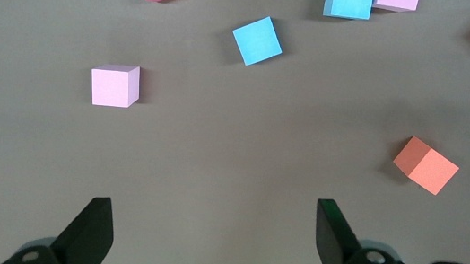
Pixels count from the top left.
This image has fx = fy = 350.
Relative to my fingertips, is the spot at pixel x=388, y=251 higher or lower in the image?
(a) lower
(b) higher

a

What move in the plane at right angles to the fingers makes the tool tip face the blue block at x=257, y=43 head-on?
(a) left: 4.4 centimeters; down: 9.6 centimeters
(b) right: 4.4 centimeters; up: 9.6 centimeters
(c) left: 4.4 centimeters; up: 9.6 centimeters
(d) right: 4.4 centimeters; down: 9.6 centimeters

b

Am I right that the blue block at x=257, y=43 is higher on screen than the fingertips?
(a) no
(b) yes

b

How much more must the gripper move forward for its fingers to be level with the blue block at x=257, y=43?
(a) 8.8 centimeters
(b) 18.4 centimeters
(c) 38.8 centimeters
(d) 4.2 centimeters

c

